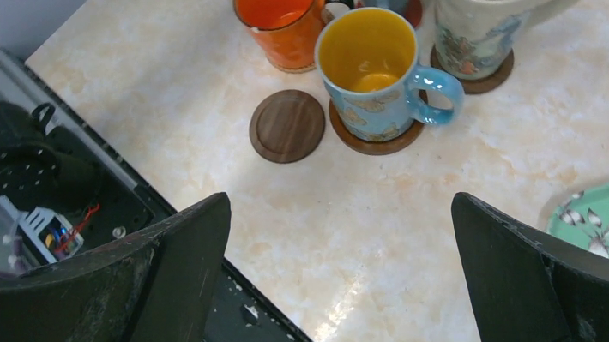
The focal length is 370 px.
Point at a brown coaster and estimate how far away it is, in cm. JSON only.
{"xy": [288, 119], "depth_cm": 42.6}
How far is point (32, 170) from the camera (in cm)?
33.6
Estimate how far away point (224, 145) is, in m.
0.437
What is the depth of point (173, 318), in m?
0.098
